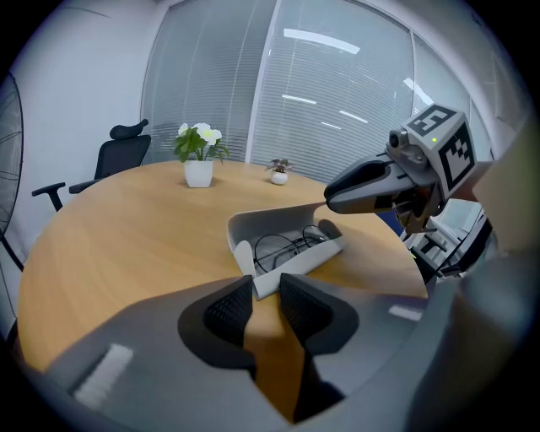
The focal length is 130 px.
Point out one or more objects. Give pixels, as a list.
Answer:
- lid [271,214]
- black chair [117,155]

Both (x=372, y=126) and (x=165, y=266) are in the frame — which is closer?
(x=165, y=266)

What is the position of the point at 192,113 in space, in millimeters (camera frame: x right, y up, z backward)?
(-526, 723, -694)

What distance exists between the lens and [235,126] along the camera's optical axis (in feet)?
2.380

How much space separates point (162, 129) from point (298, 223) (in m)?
1.274

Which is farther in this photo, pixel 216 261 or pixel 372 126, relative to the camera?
pixel 372 126

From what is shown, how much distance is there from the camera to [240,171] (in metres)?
0.528

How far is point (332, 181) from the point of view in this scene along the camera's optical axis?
17.6cm

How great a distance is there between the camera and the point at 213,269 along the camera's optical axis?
0.120 m

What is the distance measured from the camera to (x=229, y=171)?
0.495 metres

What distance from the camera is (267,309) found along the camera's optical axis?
9.1 centimetres

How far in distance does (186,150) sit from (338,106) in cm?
89.8

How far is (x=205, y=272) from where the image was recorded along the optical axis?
0.373 ft

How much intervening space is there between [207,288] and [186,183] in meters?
0.327

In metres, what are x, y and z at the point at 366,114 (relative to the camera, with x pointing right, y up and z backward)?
(0.654, 0.652, -0.570)

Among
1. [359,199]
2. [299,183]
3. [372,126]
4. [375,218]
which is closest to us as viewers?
[359,199]

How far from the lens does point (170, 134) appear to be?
0.772m

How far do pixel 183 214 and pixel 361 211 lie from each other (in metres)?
0.257
